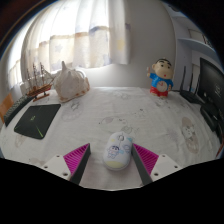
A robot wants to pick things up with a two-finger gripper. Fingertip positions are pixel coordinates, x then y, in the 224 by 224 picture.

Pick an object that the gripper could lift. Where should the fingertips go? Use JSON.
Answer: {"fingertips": [[101, 147], [132, 153]]}

